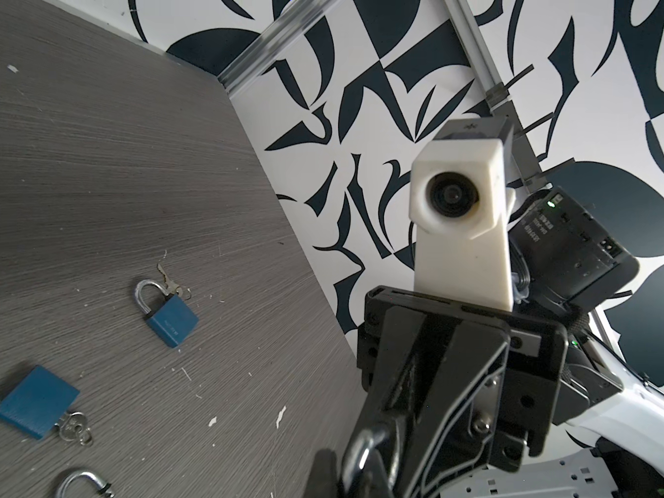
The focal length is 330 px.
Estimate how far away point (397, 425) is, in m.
0.112
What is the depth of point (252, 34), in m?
0.662
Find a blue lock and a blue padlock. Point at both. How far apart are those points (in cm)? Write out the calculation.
Blue lock: at (34, 405), depth ≈ 23.4 cm
Blue padlock: at (172, 321), depth ≈ 35.3 cm
Difference across the image ≈ 5.6 cm
Depth difference = 35.3 - 23.4 = 11.9 cm
Distance = sqrt(difference across the image^2 + depth difference^2) = sqrt(5.6^2 + 11.9^2) = 13.2 cm
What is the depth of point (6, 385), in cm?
23.6
